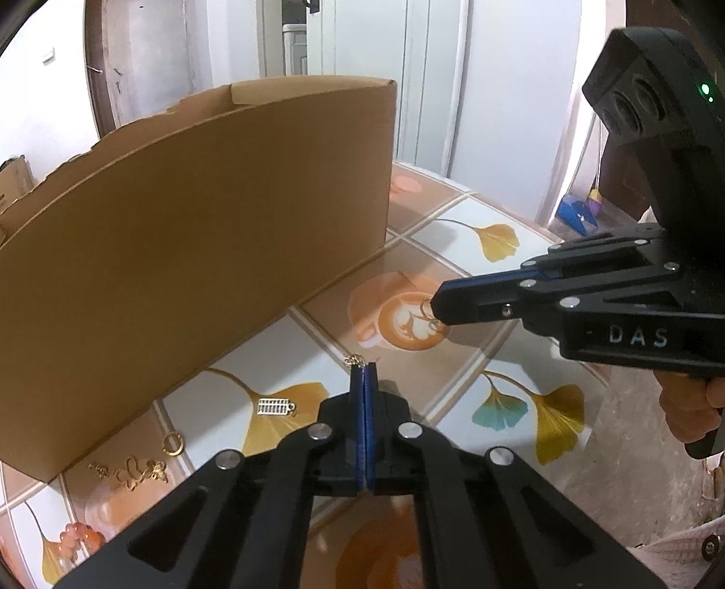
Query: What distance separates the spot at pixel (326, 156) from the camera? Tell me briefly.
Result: I'd estimate 12.2cm.
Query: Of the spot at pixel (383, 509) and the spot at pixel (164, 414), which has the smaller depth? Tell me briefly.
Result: the spot at pixel (383, 509)
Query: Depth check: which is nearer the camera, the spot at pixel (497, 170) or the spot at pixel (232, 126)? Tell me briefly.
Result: The spot at pixel (232, 126) sits closer.
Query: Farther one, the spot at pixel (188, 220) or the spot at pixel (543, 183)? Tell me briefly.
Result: My answer is the spot at pixel (543, 183).
